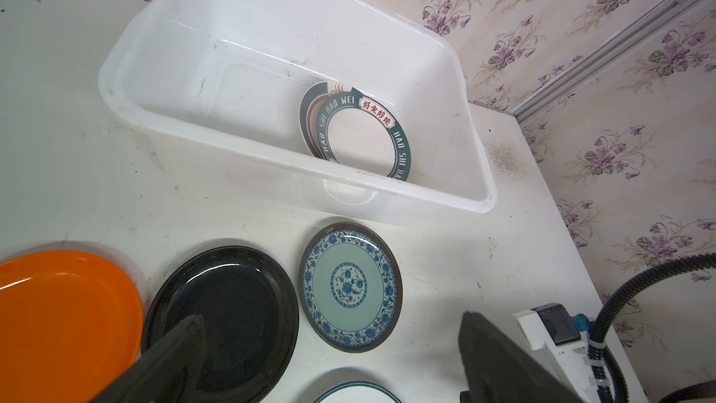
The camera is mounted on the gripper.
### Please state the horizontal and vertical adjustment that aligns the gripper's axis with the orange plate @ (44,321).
24.9 centimeters to the left, 11.5 centimeters down.

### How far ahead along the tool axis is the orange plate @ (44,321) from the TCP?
8.7 centimeters.

